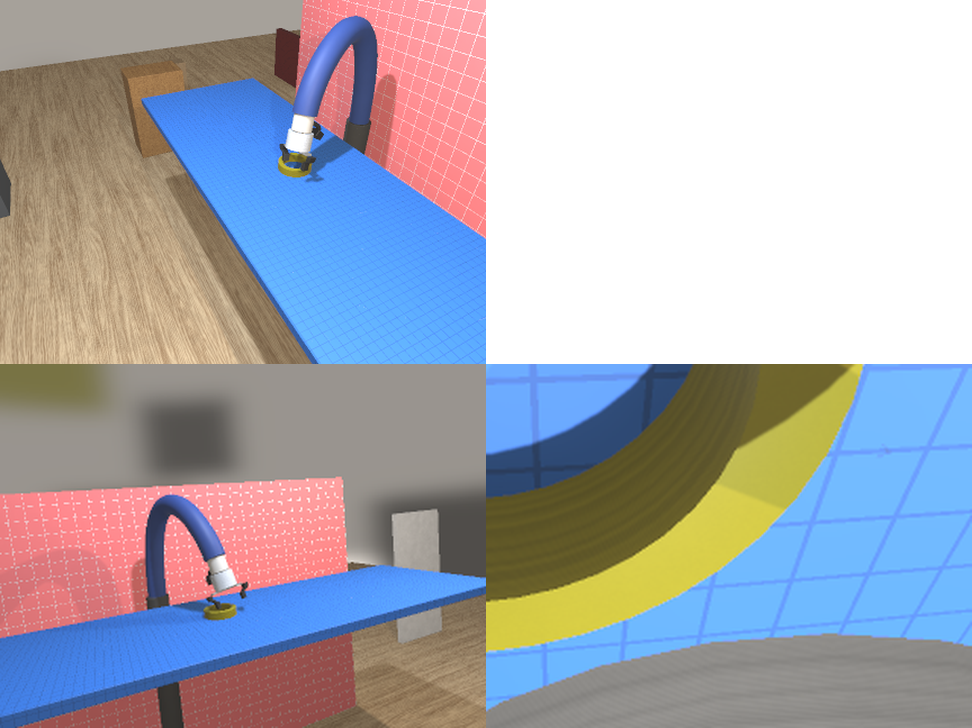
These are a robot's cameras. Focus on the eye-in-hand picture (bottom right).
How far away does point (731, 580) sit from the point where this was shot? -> 16.3 cm from the camera.
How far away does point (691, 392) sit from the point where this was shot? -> 11.7 cm from the camera.
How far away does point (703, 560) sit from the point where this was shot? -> 11.7 cm from the camera.
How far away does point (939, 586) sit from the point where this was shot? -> 18.5 cm from the camera.
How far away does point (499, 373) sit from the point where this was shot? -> 10.9 cm from the camera.
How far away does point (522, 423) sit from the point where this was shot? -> 11.7 cm from the camera.
